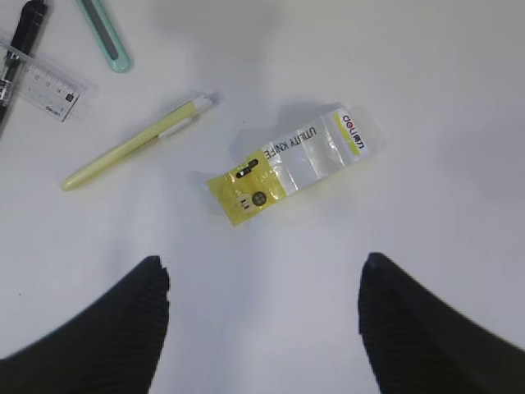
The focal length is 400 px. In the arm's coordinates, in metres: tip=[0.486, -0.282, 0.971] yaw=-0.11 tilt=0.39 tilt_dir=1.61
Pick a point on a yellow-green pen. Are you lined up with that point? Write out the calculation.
Yellow-green pen: pixel (179, 118)
Going straight down, the gripper lands at: (270, 206)
Gap right in the picture ≈ -0.068 m
Gap up in the picture ≈ 0.065 m
Picture right, in the arm's axes = (cos(yaw), sin(yaw)) = (cos(-0.11), sin(-0.11)) = (0.994, -0.110)
Picture up, in the arm's axes = (-sin(yaw), cos(yaw)) = (0.110, 0.994)
Move = gap right × picture right + gap up × picture up = -0.068 × (0.994, -0.110) + 0.065 × (0.110, 0.994) = (-0.060, 0.072) m
New position = tip + move = (0.486, -0.282) + (-0.060, 0.072) = (0.426, -0.210) m
Distance to move = √((-0.060)² + 0.072²) = 0.094 m
Lined up (within 0.02 m)? 0.094 ≥ 0.02, so no
